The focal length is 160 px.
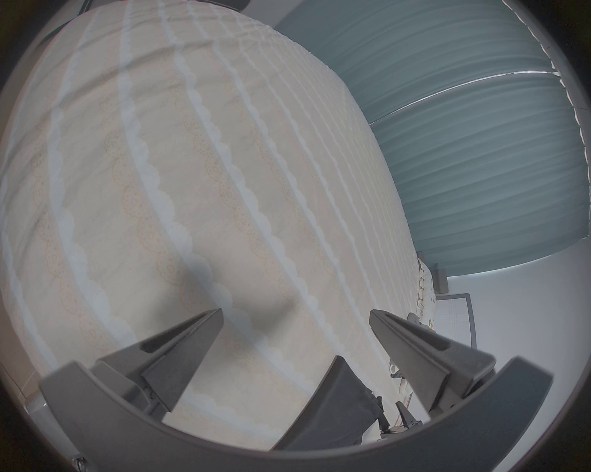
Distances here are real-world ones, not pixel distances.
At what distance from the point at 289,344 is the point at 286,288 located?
0.212ft

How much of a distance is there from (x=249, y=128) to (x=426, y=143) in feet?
4.882

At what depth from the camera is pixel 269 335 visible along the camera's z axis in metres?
0.143

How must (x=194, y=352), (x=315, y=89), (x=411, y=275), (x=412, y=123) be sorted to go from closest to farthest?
1. (x=194, y=352)
2. (x=315, y=89)
3. (x=411, y=275)
4. (x=412, y=123)

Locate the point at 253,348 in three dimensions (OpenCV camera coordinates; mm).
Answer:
(-39, 106, 129)

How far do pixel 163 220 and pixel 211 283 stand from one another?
0.062 m

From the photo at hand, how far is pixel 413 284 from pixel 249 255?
1.010 metres

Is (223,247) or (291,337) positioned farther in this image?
(291,337)

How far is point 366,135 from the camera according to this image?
0.682 meters

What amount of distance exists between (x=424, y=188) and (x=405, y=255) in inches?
33.30

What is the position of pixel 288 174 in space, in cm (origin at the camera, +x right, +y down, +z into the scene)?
(-0.8, -8.3, 20.7)

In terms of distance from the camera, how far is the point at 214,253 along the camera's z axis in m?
0.126

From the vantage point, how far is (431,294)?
0.889 m

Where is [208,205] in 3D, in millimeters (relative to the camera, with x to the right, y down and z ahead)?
(-75, -27, 128)

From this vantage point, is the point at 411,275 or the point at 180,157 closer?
the point at 180,157

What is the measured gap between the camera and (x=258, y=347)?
0.435 ft

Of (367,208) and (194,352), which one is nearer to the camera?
(194,352)

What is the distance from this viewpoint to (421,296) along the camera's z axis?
873 millimetres

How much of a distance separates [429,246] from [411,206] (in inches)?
18.67

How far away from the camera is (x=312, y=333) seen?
183 millimetres

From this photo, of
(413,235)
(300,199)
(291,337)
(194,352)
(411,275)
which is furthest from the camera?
(413,235)

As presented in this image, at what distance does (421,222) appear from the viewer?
125.4cm

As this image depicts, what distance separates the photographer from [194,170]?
0.403ft
